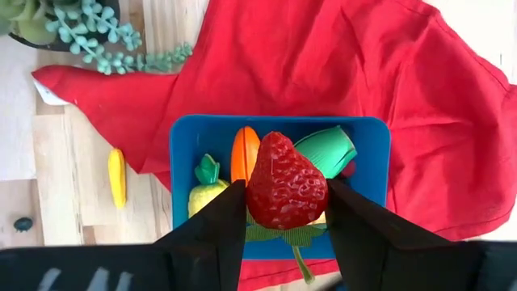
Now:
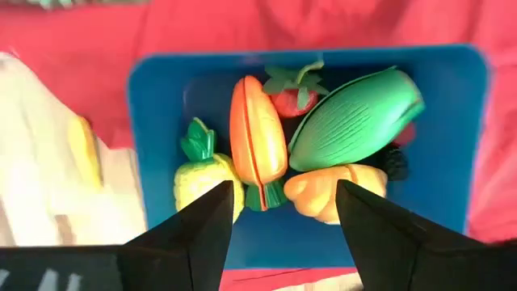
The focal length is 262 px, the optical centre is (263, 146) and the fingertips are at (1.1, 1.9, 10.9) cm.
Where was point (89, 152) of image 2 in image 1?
[120, 175]
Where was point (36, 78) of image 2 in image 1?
[86, 119]
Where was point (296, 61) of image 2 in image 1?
[278, 120]
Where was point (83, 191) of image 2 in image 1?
[110, 208]
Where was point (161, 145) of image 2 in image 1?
[184, 172]
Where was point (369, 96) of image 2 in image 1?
[323, 144]
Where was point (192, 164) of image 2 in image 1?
[204, 185]
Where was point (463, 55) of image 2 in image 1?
[376, 123]
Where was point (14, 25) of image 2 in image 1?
[81, 84]
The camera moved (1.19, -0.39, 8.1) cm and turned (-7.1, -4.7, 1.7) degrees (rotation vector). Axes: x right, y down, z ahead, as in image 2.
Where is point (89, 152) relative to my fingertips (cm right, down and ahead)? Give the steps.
Match in image 1: (120, 175)
Lens distortion: small
Corrected for the turn = (120, 175) rotated by (7.1, 4.7, -1.7) degrees = (148, 146)
Parallax in x = 148 - 89 = 59 px
Pixels from centre = 148 - 263 = -115 px
Depth = (focal length * move right - pixels from centre * move ahead) / parallax = (262 * 1.19 - (-115) * 8.1) / 59 = (311.78 - (-931.5)) / 59 = 1243.28 / 59 = 21.1 cm
Right of the camera ≈ -14.2 cm
Down from the camera ≈ 0.5 cm
From the fingertips = (right, down, depth) - fingertips = (-14.2, 0.5, 21.1) - (1.1, 1.9, 10.9) = (-15.3, -1.4, 10.2) cm
Is that point where the fingertips would close? no
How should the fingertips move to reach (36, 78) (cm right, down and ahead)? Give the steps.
Match in image 1: (86, 119)
Lens distortion: small
Corrected for the turn = (86, 119) rotated by (7.1, 4.7, -1.7) degrees = (112, 93)
Parallax in x = 112 - 36 = 76 px
Pixels from centre = 112 - 263 = -151 px
Depth = (focal length * move right - pixels from centre * move ahead) / parallax = (262 * 1.19 - (-151) * 8.1) / 76 = (311.78 - (-1223.1)) / 76 = 1534.88 / 76 = 20.2 cm
Right of the camera ≈ -17.8 cm
Down from the camera ≈ -5.3 cm
From the fingertips = (right, down, depth) - fingertips = (-17.8, -5.3, 20.2) - (1.1, 1.9, 10.9) = (-18.9, -7.2, 9.3) cm
Is that point where the fingertips would close? no
